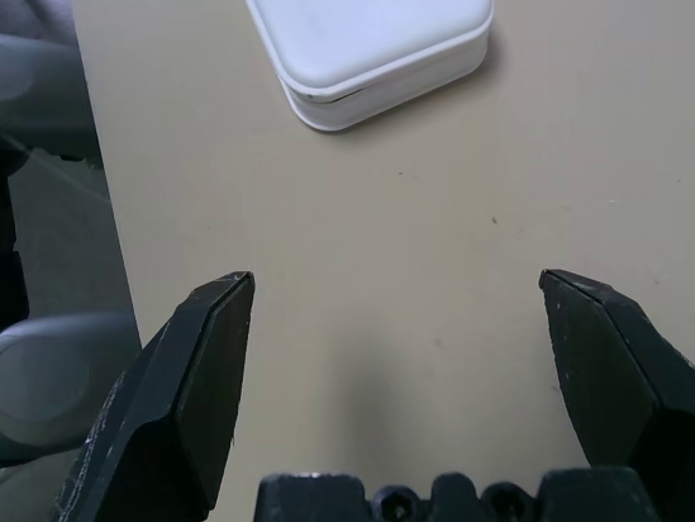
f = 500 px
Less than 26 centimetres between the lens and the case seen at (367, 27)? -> Yep.
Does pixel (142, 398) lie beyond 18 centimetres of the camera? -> Nope.
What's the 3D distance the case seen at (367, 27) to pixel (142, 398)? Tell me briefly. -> Straight-line distance, the case seen at (367, 27) to pixel (142, 398): 16.3 centimetres.
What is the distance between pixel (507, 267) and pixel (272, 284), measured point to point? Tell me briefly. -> The distance separating pixel (507, 267) and pixel (272, 284) is roughly 8.8 centimetres.
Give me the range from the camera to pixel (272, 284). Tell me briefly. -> Looking through the camera, pixel (272, 284) is about 19.0 centimetres away.
